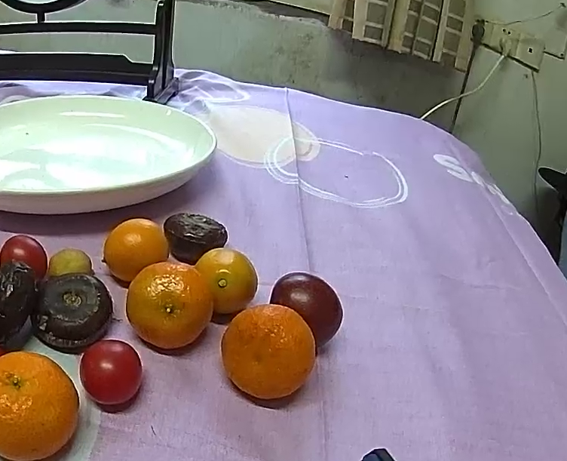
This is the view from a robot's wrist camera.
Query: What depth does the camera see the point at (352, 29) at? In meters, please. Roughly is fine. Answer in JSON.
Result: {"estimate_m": 1.01}
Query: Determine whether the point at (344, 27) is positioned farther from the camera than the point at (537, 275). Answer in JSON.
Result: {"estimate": true}
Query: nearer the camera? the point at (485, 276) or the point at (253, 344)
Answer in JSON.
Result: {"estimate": "point at (253, 344)"}
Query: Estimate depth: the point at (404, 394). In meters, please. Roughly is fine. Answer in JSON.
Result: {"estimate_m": 0.24}
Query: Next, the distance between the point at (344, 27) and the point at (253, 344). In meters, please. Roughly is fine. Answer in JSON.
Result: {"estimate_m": 0.99}
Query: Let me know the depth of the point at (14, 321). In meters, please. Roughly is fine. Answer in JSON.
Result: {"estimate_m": 0.19}
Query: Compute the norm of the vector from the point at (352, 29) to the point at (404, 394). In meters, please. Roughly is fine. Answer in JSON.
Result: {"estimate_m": 0.96}
